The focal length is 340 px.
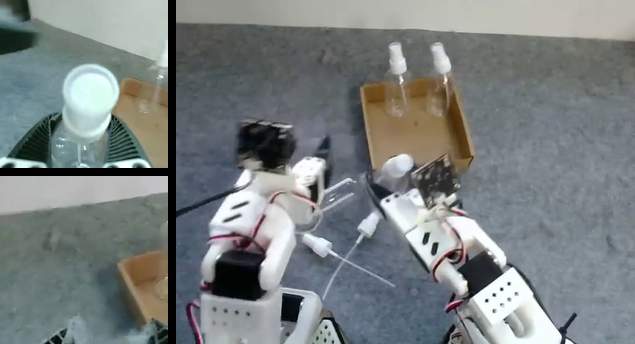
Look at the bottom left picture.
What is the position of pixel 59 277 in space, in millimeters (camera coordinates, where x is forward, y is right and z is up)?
(398, -29, -21)

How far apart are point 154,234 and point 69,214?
12.6cm

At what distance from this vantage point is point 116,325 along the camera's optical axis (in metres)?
0.342

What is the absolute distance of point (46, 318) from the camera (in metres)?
0.357

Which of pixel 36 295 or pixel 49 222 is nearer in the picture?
pixel 36 295

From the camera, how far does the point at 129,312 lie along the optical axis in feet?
1.155

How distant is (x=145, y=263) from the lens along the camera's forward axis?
0.361 m

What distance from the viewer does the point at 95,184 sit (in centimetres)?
48.1

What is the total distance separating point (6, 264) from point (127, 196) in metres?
0.202

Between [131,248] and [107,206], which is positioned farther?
[107,206]

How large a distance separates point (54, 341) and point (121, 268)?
230mm

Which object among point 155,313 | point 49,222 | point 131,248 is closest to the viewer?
point 155,313

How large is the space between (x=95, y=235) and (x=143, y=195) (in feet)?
0.356

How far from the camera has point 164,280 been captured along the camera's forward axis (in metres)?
0.371

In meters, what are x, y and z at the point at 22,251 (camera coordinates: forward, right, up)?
(0.437, -0.080, 0.011)

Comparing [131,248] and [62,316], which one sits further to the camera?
[131,248]

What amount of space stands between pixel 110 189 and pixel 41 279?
17.6 centimetres

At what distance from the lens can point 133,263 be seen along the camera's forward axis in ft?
1.173

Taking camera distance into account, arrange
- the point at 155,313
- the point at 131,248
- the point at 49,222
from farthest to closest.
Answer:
the point at 49,222 > the point at 131,248 > the point at 155,313

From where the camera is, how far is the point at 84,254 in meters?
0.422

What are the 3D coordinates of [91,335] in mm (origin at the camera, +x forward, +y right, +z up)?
(337, 8, -76)

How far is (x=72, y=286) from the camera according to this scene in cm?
38.7

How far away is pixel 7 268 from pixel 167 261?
0.192 meters
